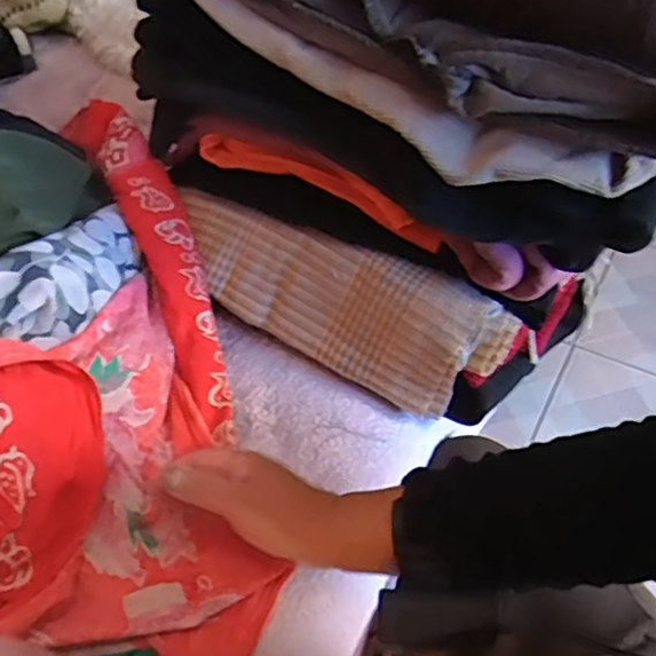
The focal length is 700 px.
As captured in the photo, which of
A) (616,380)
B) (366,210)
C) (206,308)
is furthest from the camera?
(616,380)

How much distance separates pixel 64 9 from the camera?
1.009 metres

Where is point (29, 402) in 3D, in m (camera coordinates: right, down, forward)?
(-0.216, 0.054, 0.499)

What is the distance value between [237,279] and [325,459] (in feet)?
0.603

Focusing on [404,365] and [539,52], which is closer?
[539,52]

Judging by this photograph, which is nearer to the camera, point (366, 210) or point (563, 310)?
point (366, 210)

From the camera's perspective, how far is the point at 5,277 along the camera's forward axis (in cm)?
52.7

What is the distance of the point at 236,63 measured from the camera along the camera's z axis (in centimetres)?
52.6

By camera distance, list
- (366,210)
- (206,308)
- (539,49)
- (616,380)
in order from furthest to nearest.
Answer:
1. (616,380)
2. (206,308)
3. (366,210)
4. (539,49)

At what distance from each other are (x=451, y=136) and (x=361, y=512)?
0.784 ft

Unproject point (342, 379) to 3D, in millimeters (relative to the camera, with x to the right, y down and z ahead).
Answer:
(12, 45, 609)

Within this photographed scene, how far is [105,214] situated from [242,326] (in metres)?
0.169

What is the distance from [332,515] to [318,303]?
0.727 ft

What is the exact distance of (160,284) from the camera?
63.8cm

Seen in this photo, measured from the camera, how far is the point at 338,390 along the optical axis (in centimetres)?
61.0

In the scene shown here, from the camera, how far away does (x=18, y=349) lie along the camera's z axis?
0.501m

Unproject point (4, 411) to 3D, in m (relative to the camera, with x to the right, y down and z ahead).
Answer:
(-0.226, 0.058, 0.481)

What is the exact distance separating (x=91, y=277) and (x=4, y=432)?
151 millimetres

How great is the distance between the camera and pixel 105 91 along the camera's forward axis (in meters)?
0.940

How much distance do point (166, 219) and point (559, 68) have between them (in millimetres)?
393

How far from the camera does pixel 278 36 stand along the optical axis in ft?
1.584

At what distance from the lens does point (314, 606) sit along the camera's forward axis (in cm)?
51.4

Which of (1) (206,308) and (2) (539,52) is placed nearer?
(2) (539,52)
